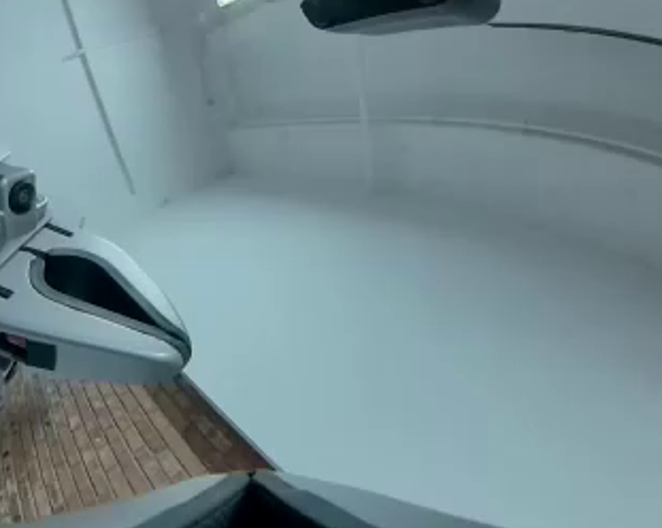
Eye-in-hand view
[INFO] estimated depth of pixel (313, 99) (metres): 2.197
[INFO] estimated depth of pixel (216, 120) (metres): 2.858
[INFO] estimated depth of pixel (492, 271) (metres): 1.364
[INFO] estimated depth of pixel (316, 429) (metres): 0.812
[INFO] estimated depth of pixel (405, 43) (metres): 1.680
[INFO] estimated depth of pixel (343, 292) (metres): 1.324
